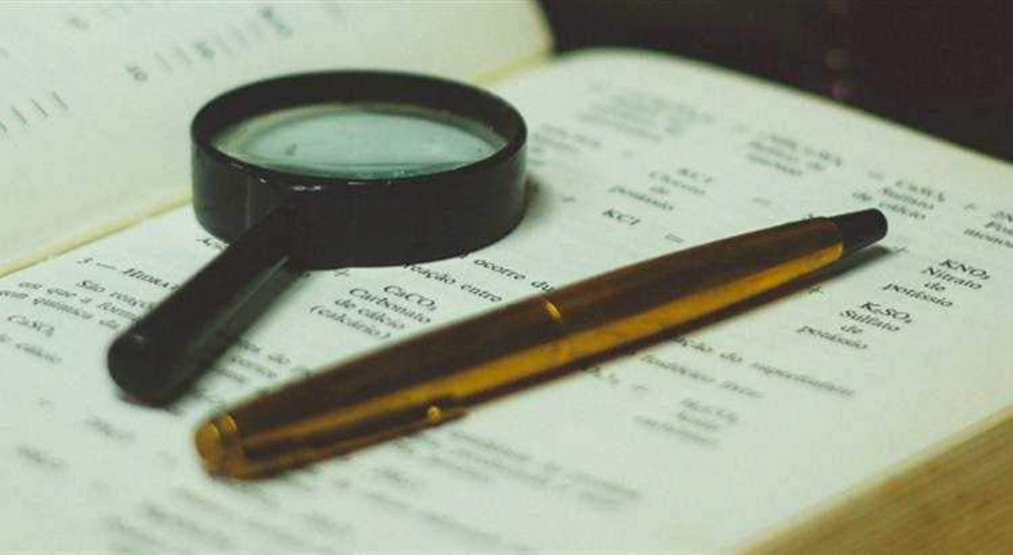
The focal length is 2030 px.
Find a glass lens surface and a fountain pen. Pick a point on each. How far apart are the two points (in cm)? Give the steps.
Glass lens surface: at (358, 141), depth: about 39.6 cm
Fountain pen: at (513, 345), depth: about 33.0 cm
Difference across the image: about 4.8 cm
Depth difference = 39.6 - 33.0 = 6.6 cm
Straight-line distance = sqrt(difference across the image^2 + depth difference^2) = sqrt(4.8^2 + 6.6^2) = 8.2 cm
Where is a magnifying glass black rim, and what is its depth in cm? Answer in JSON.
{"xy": [364, 200], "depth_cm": 36.1}
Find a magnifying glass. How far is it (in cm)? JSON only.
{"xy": [327, 197], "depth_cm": 35.9}
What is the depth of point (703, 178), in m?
0.42
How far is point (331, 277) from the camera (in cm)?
36.7
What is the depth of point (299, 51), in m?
0.44
